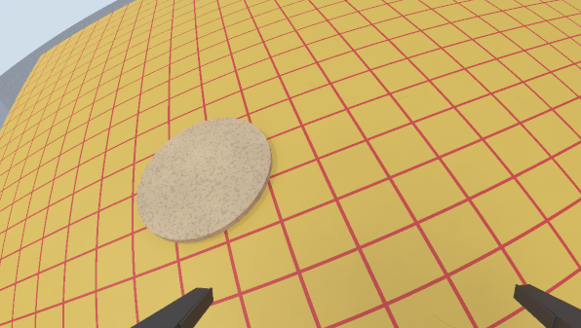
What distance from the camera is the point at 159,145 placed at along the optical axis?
26.9 cm

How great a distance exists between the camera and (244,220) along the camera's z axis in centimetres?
20.3

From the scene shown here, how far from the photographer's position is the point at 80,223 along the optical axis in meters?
0.239

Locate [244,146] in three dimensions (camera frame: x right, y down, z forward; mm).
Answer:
(-31, -12, 236)

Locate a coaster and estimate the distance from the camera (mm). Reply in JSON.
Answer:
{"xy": [204, 180], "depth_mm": 226}

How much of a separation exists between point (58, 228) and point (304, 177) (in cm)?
20.8

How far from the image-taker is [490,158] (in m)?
0.186

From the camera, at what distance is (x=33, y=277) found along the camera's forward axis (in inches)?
8.59

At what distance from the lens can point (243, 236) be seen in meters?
0.197

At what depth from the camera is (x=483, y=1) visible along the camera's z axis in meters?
0.302

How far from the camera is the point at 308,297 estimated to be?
6.48 inches

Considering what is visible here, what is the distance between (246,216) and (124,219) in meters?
0.096

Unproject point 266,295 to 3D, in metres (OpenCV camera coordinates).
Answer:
(-0.013, 0.067, 0.171)
